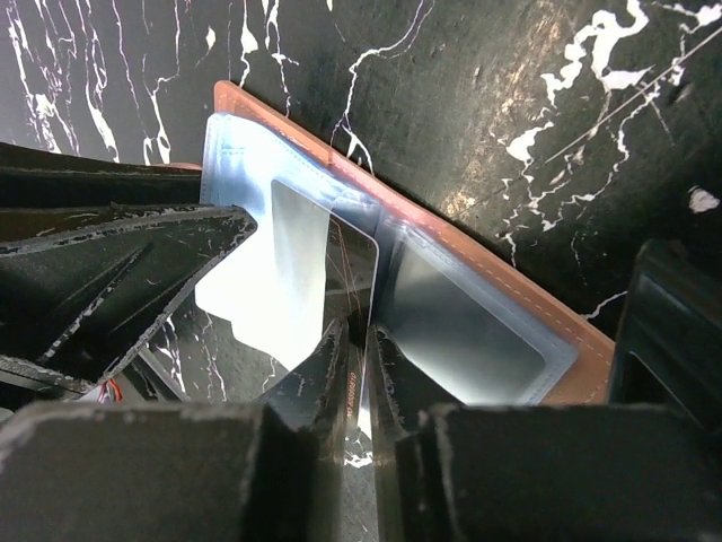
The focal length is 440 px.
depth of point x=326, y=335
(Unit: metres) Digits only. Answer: 0.130
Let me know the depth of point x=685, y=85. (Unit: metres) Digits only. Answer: 0.079
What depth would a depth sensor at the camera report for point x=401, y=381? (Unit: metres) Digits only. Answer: 0.095
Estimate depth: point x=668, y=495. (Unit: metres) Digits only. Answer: 0.030
